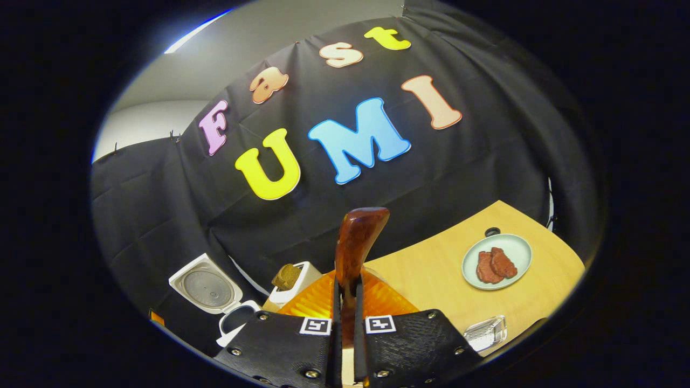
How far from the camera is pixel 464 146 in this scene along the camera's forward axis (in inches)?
21.83

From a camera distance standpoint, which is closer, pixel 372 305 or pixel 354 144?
pixel 372 305

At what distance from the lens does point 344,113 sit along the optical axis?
0.625 meters

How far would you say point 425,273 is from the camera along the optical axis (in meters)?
0.446

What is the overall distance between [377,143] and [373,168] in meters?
0.118

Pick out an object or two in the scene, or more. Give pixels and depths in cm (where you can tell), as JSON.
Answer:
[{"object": "table", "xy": [426, 275], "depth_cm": 43.7}, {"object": "spoon handle", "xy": [357, 237], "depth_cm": 9.6}, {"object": "open cooker", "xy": [208, 291]}, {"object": "small see-through holder", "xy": [484, 332]}]

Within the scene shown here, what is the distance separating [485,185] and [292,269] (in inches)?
33.59

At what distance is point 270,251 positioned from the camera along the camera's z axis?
2.872 feet

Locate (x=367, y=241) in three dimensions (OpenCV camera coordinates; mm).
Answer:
(13, 30, 100)

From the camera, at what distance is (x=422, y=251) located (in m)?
0.548

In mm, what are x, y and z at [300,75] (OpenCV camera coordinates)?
(-215, -646, 595)

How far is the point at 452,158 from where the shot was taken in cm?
58.3

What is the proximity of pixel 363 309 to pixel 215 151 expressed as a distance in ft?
3.528

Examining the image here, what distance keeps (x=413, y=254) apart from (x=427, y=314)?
1.877 feet

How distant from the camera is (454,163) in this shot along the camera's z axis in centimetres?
58.6

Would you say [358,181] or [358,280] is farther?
[358,181]

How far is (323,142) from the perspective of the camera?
0.672 meters

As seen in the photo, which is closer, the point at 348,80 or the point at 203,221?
the point at 348,80
